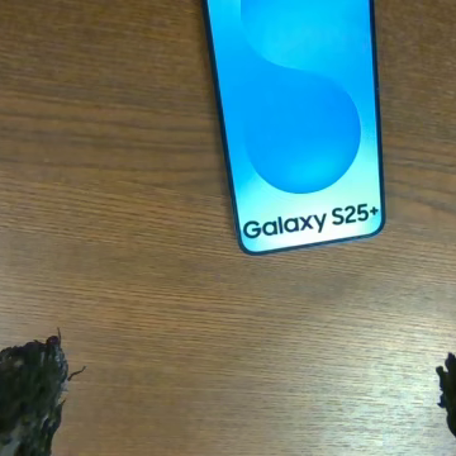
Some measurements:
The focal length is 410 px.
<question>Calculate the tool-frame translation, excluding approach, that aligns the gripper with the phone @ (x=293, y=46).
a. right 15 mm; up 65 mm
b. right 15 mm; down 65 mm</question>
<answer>a.</answer>
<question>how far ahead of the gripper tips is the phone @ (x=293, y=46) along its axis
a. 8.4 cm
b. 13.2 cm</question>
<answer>b.</answer>
